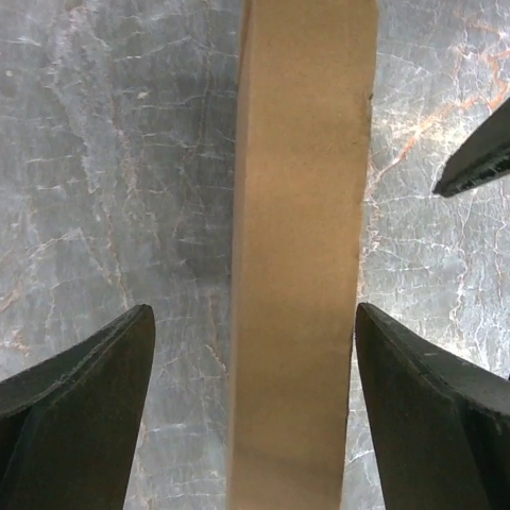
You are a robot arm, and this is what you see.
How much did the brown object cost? The photo can't show what it cost.
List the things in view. Long brown object, dark gripper fingers, dark pointed object, grey veined surface
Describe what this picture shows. A long brown cardboard-like object lies on a grey, veined stone-like surface, with dark gripper fingers at the lower left and right and a dark pointed object at the right edge.
How big is the sideways gap from the hand to the box at pixel (299, 244), and which way? Answer in a sentence. The off-center distance of the box at pixel (299, 244) from the gripper centerline is 0.012 m to the right.
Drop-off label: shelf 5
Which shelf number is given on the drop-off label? The drop-off label gives shelf 5.
